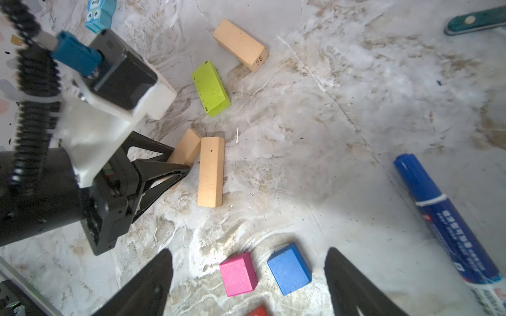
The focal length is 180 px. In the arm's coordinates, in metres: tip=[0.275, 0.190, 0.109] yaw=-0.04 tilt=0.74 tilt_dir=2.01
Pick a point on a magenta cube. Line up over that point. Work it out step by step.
Magenta cube: at (238, 273)
Going straight down, the gripper lands at: (283, 225)
Error right in the picture ≈ -0.044 m
Error up in the picture ≈ -0.042 m
Picture right, in the arm's axes = (cos(yaw), sin(yaw)) = (cos(-0.04), sin(-0.04)) = (0.999, -0.040)
Picture up, in the arm's axes = (-sin(yaw), cos(yaw)) = (0.040, 0.999)
Move = error right × picture right + error up × picture up = -0.044 × (0.999, -0.040) + (-0.042) × (0.040, 0.999) = (-0.046, -0.040) m
Target = tip + move = (0.275, 0.190) + (-0.046, -0.040) = (0.229, 0.150) m
Distance to move = √((-0.046)² + (-0.040)²) = 0.061 m
Lined up to begin with (within 0.02 m)? 0.061 ≥ 0.02, so no
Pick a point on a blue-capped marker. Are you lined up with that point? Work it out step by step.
Blue-capped marker: at (448, 218)
Going straight down, the gripper lands at: (283, 225)
Error right in the picture ≈ 0.119 m
Error up in the picture ≈ 0.014 m
Picture right, in the arm's axes = (cos(yaw), sin(yaw)) = (cos(-0.04), sin(-0.04)) = (0.999, -0.040)
Picture up, in the arm's axes = (-sin(yaw), cos(yaw)) = (0.040, 0.999)
Move = error right × picture right + error up × picture up = 0.119 × (0.999, -0.040) + 0.014 × (0.040, 0.999) = (0.119, 0.009) m
Target = tip + move = (0.275, 0.190) + (0.119, 0.009) = (0.394, 0.199) m
Distance to move = √(0.119² + 0.009²) = 0.119 m
Lined up (within 0.02 m)? 0.119 ≥ 0.02, so no
